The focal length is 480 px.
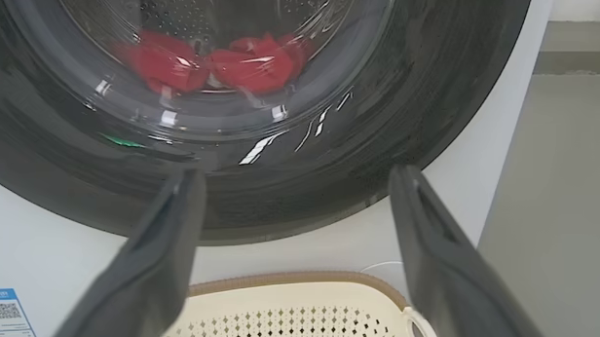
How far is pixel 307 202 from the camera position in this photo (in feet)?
1.48

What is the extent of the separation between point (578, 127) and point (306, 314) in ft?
3.02

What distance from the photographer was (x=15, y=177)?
1.281 feet

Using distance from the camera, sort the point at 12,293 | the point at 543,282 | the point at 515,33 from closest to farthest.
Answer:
the point at 515,33 → the point at 12,293 → the point at 543,282

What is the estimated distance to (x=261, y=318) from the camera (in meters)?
0.56

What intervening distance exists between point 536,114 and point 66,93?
3.590ft

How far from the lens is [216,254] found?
1.701 ft

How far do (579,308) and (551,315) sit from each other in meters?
0.05

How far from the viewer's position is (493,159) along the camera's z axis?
0.46 meters

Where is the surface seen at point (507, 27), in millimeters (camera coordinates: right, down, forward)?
(159, -107, 350)

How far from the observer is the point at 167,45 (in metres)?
0.43

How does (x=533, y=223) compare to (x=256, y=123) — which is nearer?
(x=256, y=123)

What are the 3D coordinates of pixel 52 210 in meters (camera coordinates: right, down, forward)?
(-0.212, 0.036, 0.415)

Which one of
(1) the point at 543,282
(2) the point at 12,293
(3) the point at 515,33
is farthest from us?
(1) the point at 543,282

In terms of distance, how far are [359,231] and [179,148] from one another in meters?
0.22

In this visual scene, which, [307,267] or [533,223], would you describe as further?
[533,223]

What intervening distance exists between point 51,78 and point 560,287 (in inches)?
29.23

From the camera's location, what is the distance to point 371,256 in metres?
0.55

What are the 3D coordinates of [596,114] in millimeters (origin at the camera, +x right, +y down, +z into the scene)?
(764, -138, 1185)

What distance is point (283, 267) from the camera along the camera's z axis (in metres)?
0.55

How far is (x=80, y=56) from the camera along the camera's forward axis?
0.40 meters

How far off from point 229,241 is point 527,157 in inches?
30.79

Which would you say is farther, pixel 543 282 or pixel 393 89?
pixel 543 282
